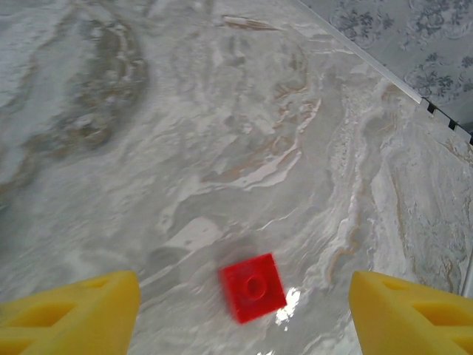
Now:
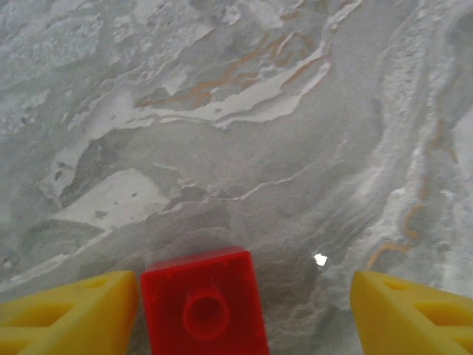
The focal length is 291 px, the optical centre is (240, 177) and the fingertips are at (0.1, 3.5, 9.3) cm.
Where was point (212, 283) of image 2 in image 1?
[256, 271]
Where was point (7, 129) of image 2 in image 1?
[135, 198]
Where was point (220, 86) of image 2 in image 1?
[244, 168]
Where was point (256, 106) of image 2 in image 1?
[264, 177]
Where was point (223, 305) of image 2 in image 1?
[263, 281]
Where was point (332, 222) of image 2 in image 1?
[310, 240]
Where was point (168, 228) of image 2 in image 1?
[224, 248]
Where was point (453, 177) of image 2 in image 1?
[373, 211]
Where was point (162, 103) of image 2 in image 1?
[215, 179]
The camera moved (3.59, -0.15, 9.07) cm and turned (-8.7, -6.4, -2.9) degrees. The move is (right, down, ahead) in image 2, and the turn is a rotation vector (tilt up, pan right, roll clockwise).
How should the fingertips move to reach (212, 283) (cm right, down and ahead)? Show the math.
In image 1: (256, 271)
Lens distortion: small
Without the rotation = (256, 271) rotated by (8.7, 6.4, 2.9) degrees = (284, 226)
Shift in x = 284 - 212 = 72 px
Pixels from centre = 284 - 240 = 44 px
Depth = (focal length · move right - pixels from centre · move ahead) / shift = (291 · 3.59 - 44 · 9.07) / 72 = (1044.69 - 399.08) / 72 = 645.61 / 72 = 9.0 cm
Right of the camera = (x - centre x) · depth / focal length = (212 - 240) · 9.0 / 291 = -0.9 cm
Down from the camera = (y - centre y) · depth / focal length = (283 - 177) · 9.0 / 291 = 3.3 cm
Offset = (right, down, depth) - fingertips = (-0.9, 3.3, 9.0) - (0.1, 3.5, 9.3) = (-1.0, -0.2, -0.3) cm
Between the fingers? yes
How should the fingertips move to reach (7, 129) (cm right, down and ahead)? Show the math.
In image 1: (135, 198)
Lens distortion: small
Without the rotation = (135, 198) rotated by (8.7, 6.4, 2.9) degrees = (171, 149)
Shift in x = 171 - 7 = 164 px
Pixels from centre = 171 - 240 = -69 px
Depth = (focal length · move right - pixels from centre · move ahead) / shift = (291 · 3.59 - (-69) · 9.07) / 164 = (1044.69 - (-625.83)) / 164 = 1670.52 / 164 = 10.2 cm
Right of the camera = (x - centre x) · depth / focal length = (7 - 240) · 10.2 / 291 = -8.2 cm
Down from the camera = (y - centre y) · depth / focal length = (129 - 177) · 10.2 / 291 = -1.7 cm
Offset = (right, down, depth) - fingertips = (-8.2, -1.7, 10.2) - (0.1, 3.5, 9.3) = (-8.3, -5.2, 0.9) cm
Between the fingers? no
